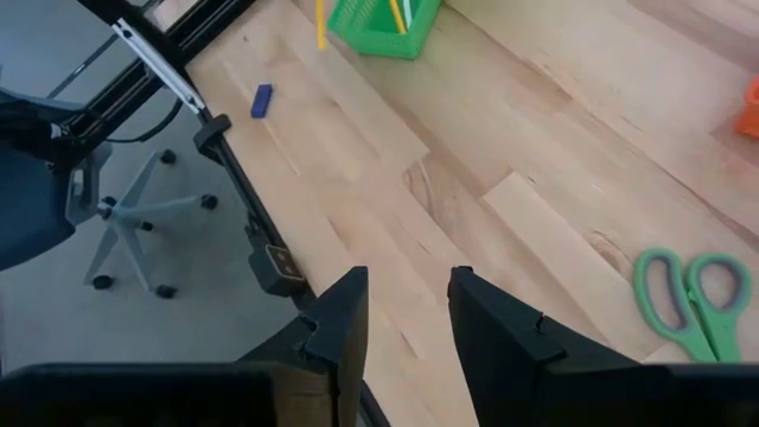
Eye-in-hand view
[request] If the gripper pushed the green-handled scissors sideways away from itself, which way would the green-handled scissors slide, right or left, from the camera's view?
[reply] Right.
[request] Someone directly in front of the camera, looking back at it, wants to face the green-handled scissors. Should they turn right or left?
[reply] Left.
